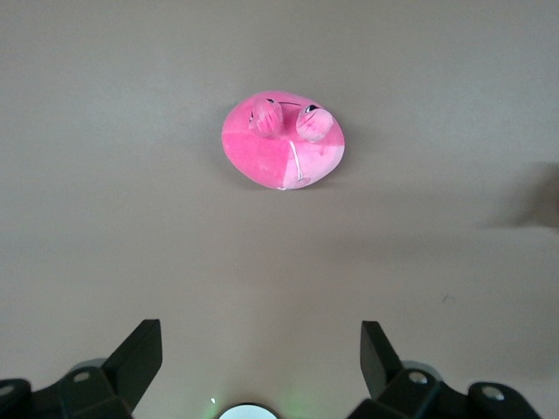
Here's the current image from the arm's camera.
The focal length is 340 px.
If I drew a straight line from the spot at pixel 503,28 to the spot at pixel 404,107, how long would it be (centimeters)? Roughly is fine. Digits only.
20
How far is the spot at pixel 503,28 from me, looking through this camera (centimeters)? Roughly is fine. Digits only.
56
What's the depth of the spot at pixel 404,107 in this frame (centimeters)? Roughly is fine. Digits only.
59
